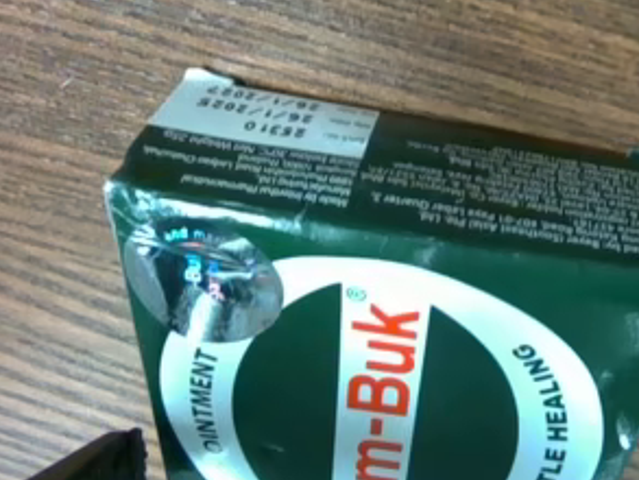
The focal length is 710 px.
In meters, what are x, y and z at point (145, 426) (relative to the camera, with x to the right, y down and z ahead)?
(-0.033, 0.037, 0.149)

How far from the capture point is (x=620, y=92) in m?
0.079

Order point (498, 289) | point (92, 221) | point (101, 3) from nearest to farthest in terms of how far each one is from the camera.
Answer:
point (498, 289)
point (101, 3)
point (92, 221)

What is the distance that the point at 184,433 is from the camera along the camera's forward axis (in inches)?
3.57

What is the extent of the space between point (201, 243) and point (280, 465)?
0.032m

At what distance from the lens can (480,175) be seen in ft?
0.257

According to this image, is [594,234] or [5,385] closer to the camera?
[594,234]

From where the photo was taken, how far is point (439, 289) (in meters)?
0.071

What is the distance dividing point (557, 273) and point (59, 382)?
4.28 inches

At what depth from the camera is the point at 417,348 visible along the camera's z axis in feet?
0.247

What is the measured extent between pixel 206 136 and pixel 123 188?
0.038 ft

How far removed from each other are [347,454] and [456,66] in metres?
0.048

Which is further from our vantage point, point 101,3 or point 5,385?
point 5,385

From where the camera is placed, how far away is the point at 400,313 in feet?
0.242

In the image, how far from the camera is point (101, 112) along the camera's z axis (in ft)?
0.336

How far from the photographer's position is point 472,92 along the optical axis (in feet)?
0.278

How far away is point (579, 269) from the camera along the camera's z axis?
67mm

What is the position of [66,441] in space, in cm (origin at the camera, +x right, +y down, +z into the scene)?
(-5.1, 4.2, 15.9)

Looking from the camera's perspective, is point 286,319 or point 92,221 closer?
point 286,319

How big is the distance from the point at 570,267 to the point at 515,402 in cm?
1.8

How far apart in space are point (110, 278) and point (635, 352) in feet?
0.280

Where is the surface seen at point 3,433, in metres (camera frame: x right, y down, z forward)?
(-0.065, 0.040, 0.164)

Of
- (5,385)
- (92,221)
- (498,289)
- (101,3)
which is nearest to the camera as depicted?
(498,289)
